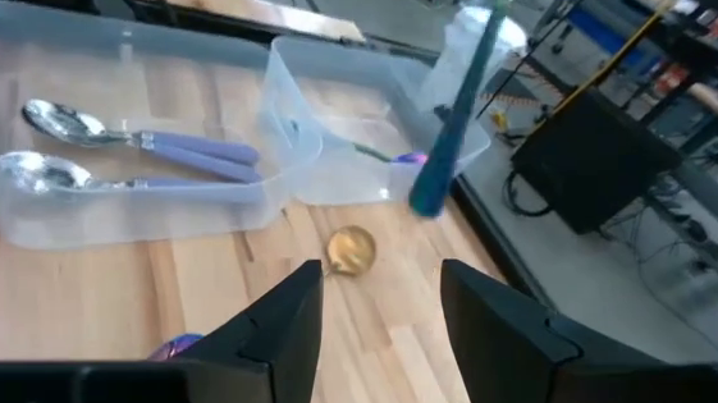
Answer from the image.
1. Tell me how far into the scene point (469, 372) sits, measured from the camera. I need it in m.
~0.089 m.
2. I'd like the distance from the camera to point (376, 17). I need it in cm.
~316.9 cm.
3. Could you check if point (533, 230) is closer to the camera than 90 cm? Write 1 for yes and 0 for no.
0
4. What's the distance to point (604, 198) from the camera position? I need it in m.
~2.064 m.
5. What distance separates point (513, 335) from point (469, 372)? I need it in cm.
~2.3 cm.
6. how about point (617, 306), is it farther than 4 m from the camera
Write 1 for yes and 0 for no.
0
